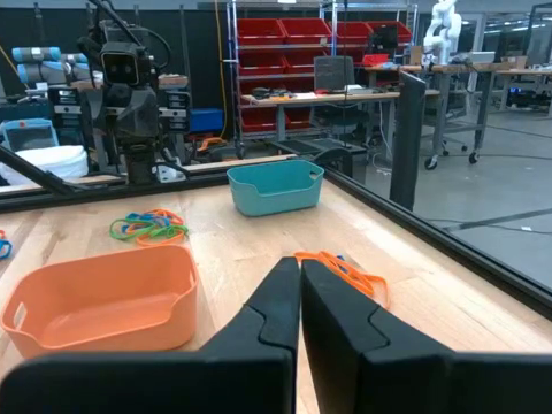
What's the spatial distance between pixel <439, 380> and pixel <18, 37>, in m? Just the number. 3.888
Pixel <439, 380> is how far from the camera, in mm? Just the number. 39
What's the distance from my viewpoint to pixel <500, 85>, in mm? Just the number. 5517
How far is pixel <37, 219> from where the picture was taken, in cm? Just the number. 61.5
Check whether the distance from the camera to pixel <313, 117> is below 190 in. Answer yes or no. Yes.
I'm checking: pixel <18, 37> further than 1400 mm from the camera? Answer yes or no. Yes.
